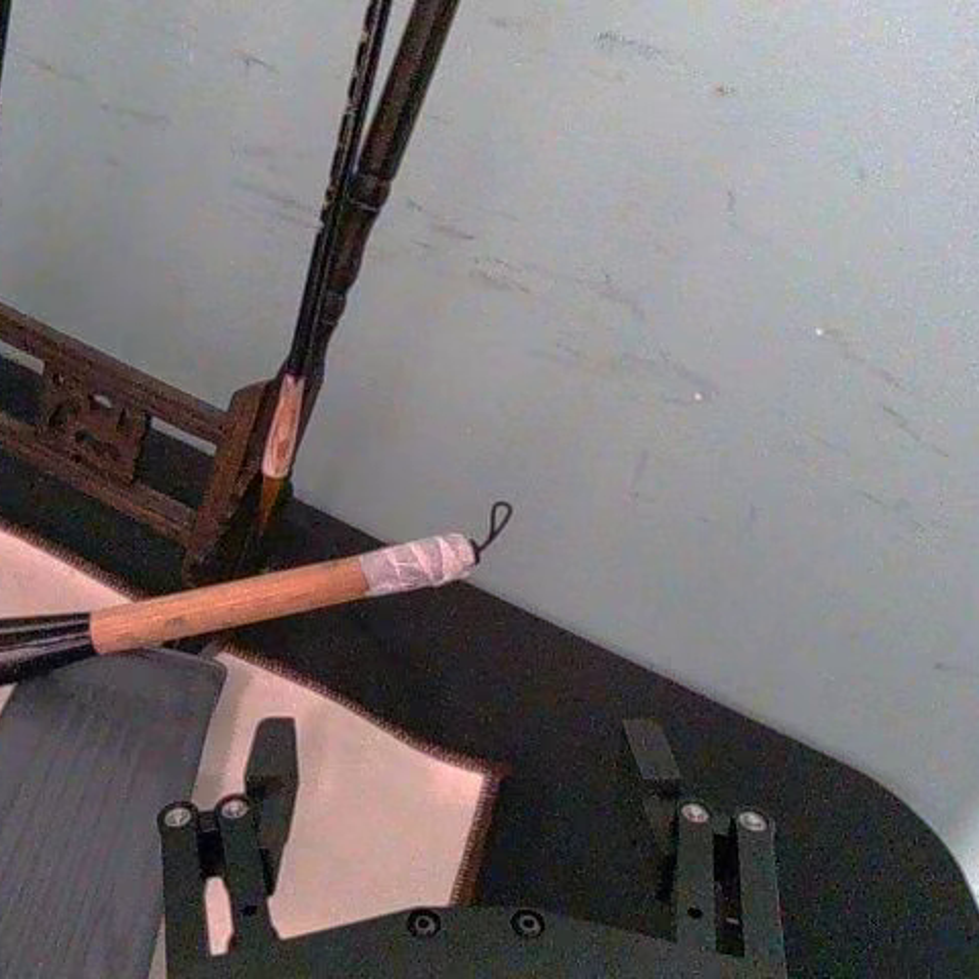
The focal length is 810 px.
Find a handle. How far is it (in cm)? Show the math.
Location: (429, 561)
Edges: (91, 631), (473, 554)
Size in the image = sqrt((473 - 91)**2 + (631 - 554)**2) = 390 px
Real size ~ 11.5 cm
Depth = focal length * real size / size in the image = 810 * 11.5 / 390 = 23.9 cm
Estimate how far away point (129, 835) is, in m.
0.21
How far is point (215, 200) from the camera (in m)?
0.44
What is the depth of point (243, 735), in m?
0.31
